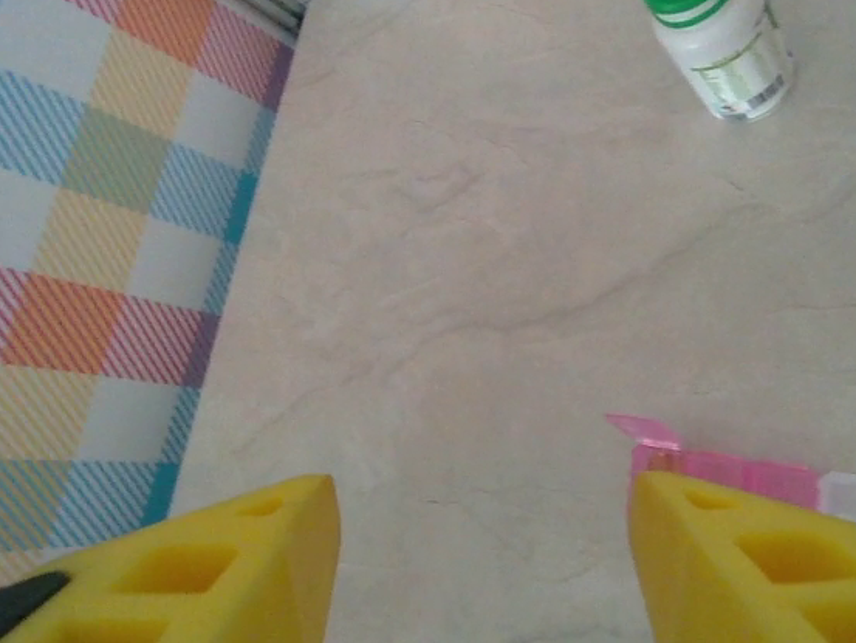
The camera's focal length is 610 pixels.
Should the gripper move to the right or to the left in order to pull away from the bottle?
Answer:
left
Picture the gripper moving 14 cm forward the way it points: would its fingertips end up past the bottle? (yes/no)
Answer:
No
Which vertical image direction should the gripper follow to line up with the bottle?
Answer:
up
